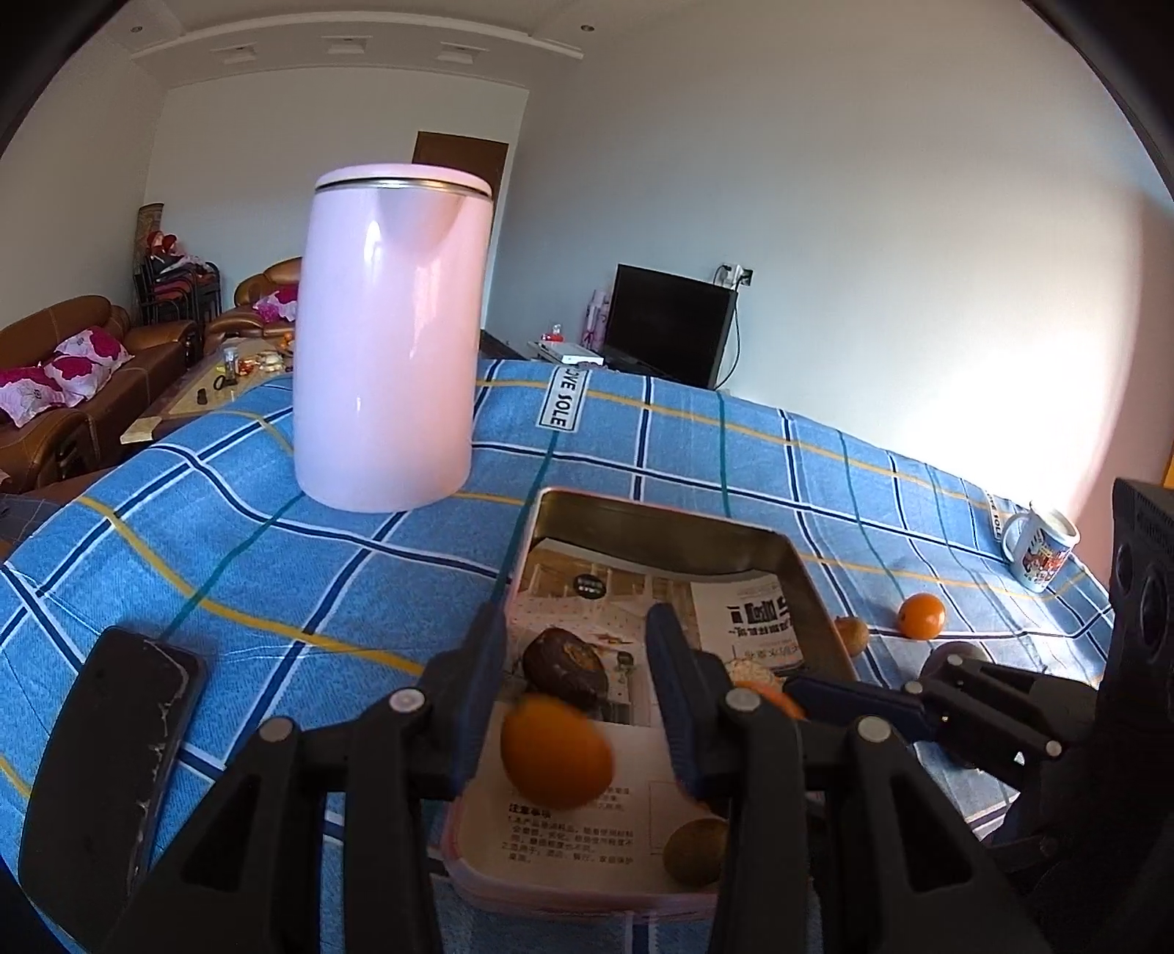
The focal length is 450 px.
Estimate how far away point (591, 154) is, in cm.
233.3
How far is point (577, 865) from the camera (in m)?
0.115
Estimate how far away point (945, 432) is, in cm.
99.3
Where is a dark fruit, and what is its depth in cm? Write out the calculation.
Location: (566, 659)
Edges: (524, 650), (608, 687)
Apparent size = sqrt((608 - 524)^2 + (687 - 650)^2) = 92 px
Actual size: about 3.5 cm
Depth = focal length * actual size / apparent size = 450 * 3.5 / 92 = 17.1 cm
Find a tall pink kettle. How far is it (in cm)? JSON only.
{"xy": [389, 338], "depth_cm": 22.9}
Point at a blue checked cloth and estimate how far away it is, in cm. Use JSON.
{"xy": [221, 558], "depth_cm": 19.4}
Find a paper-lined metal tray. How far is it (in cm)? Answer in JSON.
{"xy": [661, 529], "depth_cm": 25.4}
